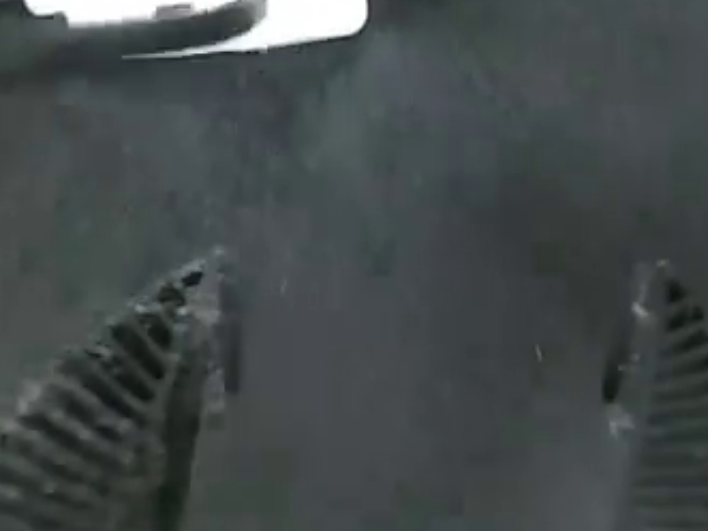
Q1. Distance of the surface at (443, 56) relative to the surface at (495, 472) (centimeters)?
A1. 9.3 centimetres

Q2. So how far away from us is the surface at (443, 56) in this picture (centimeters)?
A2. 17.6 centimetres

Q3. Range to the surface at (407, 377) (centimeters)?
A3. 20.5 centimetres

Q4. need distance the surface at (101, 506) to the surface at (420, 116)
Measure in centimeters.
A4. 10.8 centimetres

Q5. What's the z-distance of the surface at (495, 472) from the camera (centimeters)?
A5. 21.7 centimetres

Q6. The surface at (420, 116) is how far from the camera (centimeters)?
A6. 18.1 centimetres

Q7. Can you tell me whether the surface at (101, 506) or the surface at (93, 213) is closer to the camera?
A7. the surface at (101, 506)

